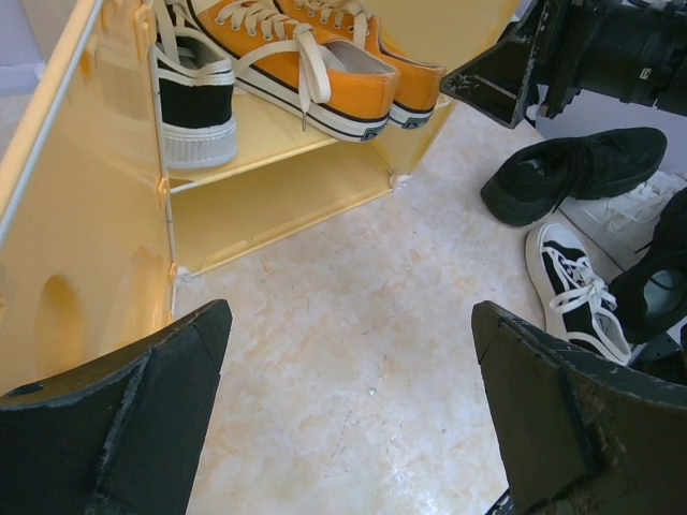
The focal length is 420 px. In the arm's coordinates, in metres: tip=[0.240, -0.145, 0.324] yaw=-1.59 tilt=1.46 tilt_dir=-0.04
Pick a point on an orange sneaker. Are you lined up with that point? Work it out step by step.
Orange sneaker: pixel (308, 70)
Going straight down, the gripper lands at: (275, 451)
Offset right in the image: about -0.021 m (measured in the arm's xy plane; from this camera angle, the point appears right of the landing spot)
Offset up in the image: about 0.272 m
Image right, in the arm's axes = (cos(yaw), sin(yaw)) = (cos(-1.59), sin(-1.59)) = (-0.019, -1.000)
Image up, in the arm's axes = (-sin(yaw), cos(yaw)) = (1.000, -0.019)
Move = offset right * image right + offset up * image up = -0.021 * (-0.019, -1.000) + 0.272 * (1.000, -0.019) = (0.272, 0.016) m
New position = tip + move = (0.240, -0.145) + (0.272, 0.016) = (0.512, -0.129) m
Length of the move = sqrt(0.272^2 + 0.016^2) = 0.272 m
Lined up (within 0.02 m)? 0.272 >= 0.02, so no
